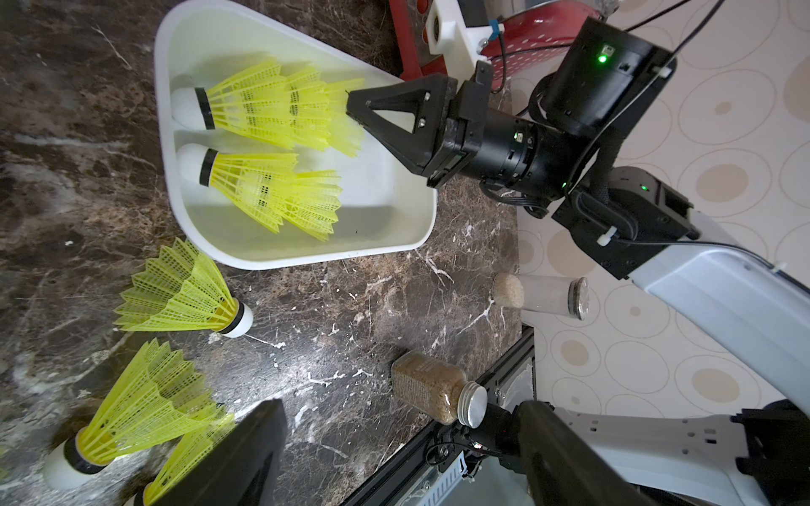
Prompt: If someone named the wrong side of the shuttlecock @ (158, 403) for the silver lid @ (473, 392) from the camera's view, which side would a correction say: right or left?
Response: right

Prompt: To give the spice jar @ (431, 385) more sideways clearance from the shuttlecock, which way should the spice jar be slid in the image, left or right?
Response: right

